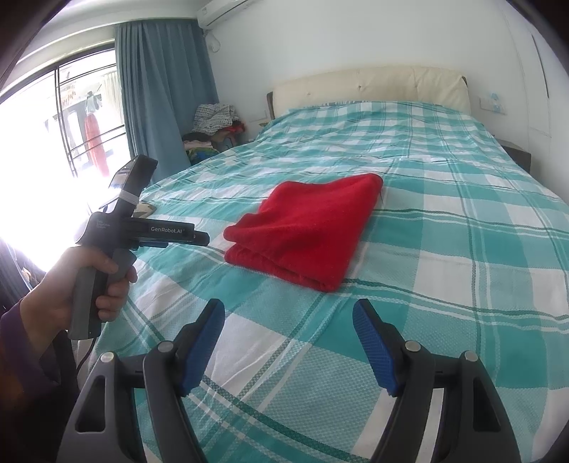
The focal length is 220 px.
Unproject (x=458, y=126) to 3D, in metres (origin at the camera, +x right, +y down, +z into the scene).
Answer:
(0.988, -0.683, 0.836)

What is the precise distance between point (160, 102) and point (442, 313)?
235.1cm

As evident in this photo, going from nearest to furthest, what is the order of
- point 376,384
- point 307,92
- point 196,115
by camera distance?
point 376,384 < point 307,92 < point 196,115

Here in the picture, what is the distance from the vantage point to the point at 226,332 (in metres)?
0.207

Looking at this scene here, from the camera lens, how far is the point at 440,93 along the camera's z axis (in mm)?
932

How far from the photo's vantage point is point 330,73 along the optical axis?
1.306 m

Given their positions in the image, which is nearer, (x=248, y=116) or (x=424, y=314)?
(x=424, y=314)

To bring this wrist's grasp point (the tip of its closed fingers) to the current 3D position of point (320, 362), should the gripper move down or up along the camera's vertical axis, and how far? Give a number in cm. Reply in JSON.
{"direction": "down", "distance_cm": 6.0}

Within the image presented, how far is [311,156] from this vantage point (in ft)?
2.599

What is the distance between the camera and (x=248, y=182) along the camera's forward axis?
0.625 metres

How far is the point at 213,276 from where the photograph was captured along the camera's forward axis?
0.306 m

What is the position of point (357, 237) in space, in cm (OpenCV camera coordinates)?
(9.0, -1.0, 27.1)

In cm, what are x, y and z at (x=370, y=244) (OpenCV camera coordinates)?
(11.2, -0.1, 28.3)

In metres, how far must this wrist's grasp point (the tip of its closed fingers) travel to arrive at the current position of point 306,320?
0.086

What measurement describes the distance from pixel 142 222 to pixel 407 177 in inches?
19.69

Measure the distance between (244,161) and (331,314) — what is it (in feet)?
2.872

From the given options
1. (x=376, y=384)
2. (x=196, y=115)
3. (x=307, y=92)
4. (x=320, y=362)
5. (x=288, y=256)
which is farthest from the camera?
(x=196, y=115)

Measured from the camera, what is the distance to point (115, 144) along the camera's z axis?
6.057 feet

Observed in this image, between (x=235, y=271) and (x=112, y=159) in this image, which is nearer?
(x=235, y=271)

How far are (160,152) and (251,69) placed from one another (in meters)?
1.232

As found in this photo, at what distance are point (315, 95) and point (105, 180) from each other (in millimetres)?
2679

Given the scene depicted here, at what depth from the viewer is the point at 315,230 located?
263 mm

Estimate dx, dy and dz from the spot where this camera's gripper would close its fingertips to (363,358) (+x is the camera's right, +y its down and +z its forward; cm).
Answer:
(6.1, 5.6, 2.6)

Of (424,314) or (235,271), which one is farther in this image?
(235,271)

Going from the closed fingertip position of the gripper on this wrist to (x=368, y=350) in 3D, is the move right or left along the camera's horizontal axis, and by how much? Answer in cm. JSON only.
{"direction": "right", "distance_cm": 3.7}

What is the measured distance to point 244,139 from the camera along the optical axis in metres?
2.215

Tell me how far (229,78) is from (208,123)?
0.607 metres
